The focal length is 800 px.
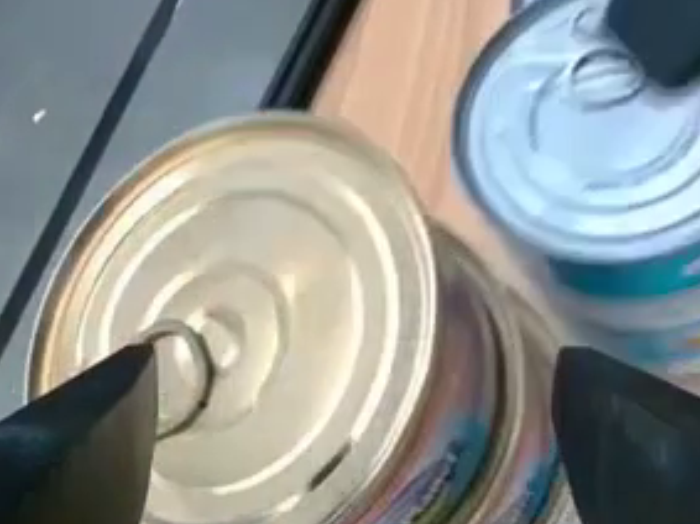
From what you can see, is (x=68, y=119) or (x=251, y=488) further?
(x=68, y=119)

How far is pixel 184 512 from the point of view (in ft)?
0.41

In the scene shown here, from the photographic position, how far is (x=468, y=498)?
149 millimetres

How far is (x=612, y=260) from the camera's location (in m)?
0.20

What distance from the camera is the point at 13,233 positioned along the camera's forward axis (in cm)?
188.8

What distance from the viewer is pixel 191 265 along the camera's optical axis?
14.1 centimetres

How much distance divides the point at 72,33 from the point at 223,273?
214.8cm

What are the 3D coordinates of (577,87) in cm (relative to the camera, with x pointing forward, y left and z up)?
(21.8, -6.0, 4.6)

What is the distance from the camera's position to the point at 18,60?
2132 millimetres

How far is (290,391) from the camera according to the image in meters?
0.13

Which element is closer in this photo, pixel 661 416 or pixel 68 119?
pixel 661 416

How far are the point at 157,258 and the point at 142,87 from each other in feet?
6.07

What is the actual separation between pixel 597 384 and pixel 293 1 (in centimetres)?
177.6

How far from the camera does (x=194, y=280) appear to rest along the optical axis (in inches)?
5.49

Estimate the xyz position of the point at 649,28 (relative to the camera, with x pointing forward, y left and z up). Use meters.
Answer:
(0.083, -0.030, 0.024)

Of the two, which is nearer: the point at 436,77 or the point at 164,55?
the point at 436,77

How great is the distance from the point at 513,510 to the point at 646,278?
0.07 m

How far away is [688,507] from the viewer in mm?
80

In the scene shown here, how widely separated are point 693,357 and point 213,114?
5.175ft

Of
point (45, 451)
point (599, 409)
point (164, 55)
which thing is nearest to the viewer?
point (45, 451)

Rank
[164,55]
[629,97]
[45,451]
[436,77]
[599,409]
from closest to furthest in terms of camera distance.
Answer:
[45,451] → [599,409] → [629,97] → [436,77] → [164,55]

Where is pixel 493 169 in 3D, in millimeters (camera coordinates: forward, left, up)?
(215, -37, 25)

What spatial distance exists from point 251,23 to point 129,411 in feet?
5.92
